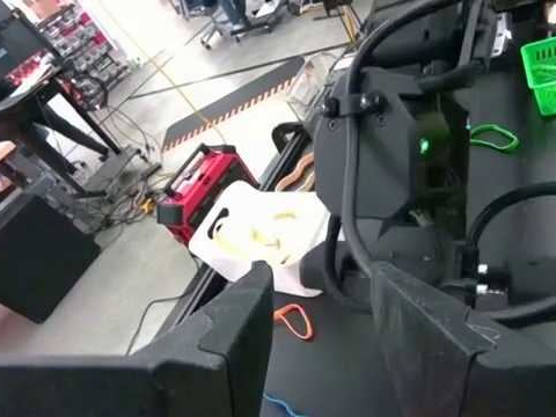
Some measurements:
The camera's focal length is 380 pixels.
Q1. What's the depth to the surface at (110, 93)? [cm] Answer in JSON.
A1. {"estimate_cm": 562}

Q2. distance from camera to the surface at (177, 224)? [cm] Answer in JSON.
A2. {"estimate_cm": 179}

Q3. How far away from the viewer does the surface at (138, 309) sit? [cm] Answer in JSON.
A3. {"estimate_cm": 201}

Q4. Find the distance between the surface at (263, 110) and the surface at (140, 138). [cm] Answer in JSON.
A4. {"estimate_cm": 142}

